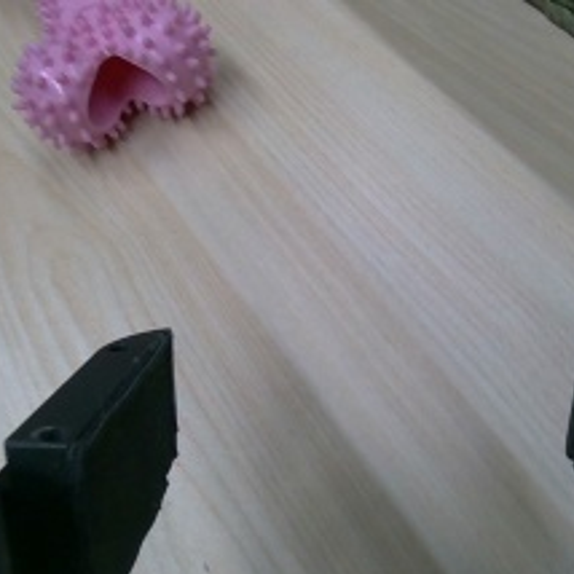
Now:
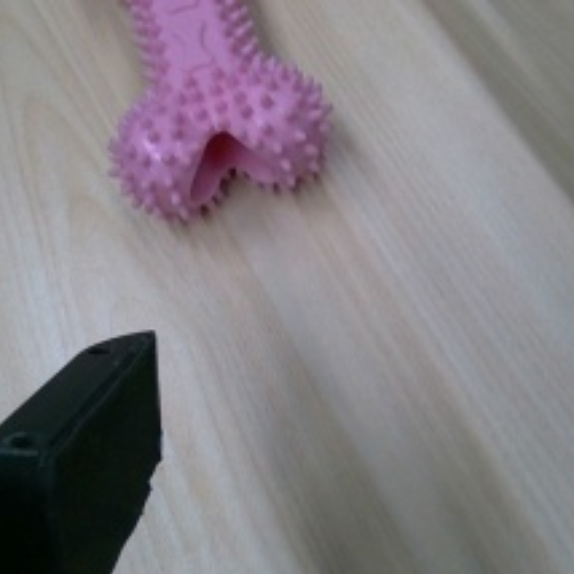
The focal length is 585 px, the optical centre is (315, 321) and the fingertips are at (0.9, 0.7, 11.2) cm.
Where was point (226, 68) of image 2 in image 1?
[111, 4]
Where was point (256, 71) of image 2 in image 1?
[137, 2]
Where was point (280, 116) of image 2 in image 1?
[159, 32]
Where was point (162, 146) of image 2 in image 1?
[55, 68]
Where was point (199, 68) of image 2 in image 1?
[88, 8]
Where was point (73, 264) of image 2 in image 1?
out of view
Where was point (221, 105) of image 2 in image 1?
[108, 32]
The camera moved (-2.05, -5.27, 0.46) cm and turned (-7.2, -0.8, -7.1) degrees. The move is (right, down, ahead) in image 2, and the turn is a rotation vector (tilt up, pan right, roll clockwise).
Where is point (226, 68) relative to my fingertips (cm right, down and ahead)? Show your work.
In image 1: (111, 4)
Lens distortion: small
With the camera's turn undone = (111, 4) rotated by (7.2, 0.8, 7.1) degrees = (152, -122)
Parallax in y = -122 − 68 = -190 px
Pixels from centre = -122 − 321 = -443 px
Depth = (focal length × move down − pixels from centre × move ahead) ÷ parallax = (585 × (-5.27) − (-443) × 0.46) ÷ (-190) = (-3082.95 − (-203.78)) ÷ (-190) = -2879.17 ÷ (-190) = 15.2 cm
Right of the camera = (x − centre x) × depth ÷ focal length = (226 − 315) × 15.2 ÷ 585 = -2.3 cm
Down from the camera = (y − centre y) × depth ÷ focal length = (68 − 321) × 15.2 ÷ 585 = -6.6 cm
From the fingertips = (right, down, depth) − fingertips = (-2.3, -6.6, 15.2) − (0.9, 0.7, 11.2) = (-3.2, -7.3, 4.0) cm
If I closed now, would that point be between the fingertips? no
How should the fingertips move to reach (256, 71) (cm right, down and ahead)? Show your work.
In image 1: (137, 2)
Lens distortion: small
With the camera's turn undone = (137, 2) rotated by (7.2, 0.8, 7.1) degrees = (180, -121)
Parallax in y = -121 − 71 = -192 px
Pixels from centre = -121 − 321 = -442 px
Depth = (focal length × move down − pixels from centre × move ahead) ÷ parallax = (585 × (-5.27) − (-442) × 0.46) ÷ (-192) = (-3082.95 − (-203.32)) ÷ (-192) = -2879.63 ÷ (-192) = 15.0 cm
Right of the camera = (x − centre x) × depth ÷ focal length = (256 − 315) × 15.0 ÷ 585 = -1.5 cm
Down from the camera = (y − centre y) × depth ÷ focal length = (71 − 321) × 15.0 ÷ 585 = -6.4 cm
From the fingertips = (right, down, depth) − fingertips = (-1.5, -6.4, 15.0) − (0.9, 0.7, 11.2) = (-2.4, -7.1, 3.8) cm
If I closed now, would that point be between the fingertips? no
